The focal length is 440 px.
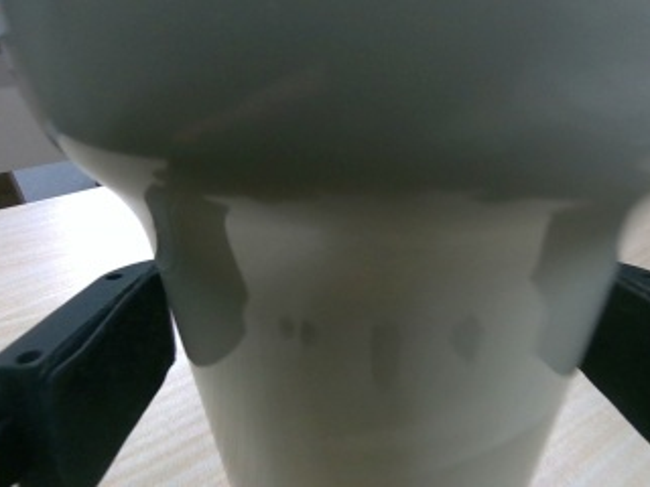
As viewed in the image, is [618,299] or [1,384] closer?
[1,384]

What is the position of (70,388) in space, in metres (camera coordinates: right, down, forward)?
(-0.036, 0.020, 0.063)

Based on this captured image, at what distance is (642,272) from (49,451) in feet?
0.336

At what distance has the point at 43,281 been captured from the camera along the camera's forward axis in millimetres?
278

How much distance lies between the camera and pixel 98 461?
69 millimetres

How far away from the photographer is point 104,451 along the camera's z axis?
0.071m

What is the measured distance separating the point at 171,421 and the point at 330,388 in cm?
14.3

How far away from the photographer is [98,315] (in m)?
0.072

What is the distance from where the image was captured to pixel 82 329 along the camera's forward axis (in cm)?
6.8

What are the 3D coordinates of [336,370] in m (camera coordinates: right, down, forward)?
(0.002, 0.019, 0.067)

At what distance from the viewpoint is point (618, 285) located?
80 mm

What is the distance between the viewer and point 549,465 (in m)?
0.161

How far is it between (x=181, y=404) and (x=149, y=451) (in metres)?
0.023

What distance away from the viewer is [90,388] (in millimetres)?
67

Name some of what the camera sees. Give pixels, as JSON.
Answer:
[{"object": "tumbler", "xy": [376, 396]}]

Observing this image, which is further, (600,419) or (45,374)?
(600,419)

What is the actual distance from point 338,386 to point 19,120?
60.71 inches

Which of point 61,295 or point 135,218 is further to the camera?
point 135,218
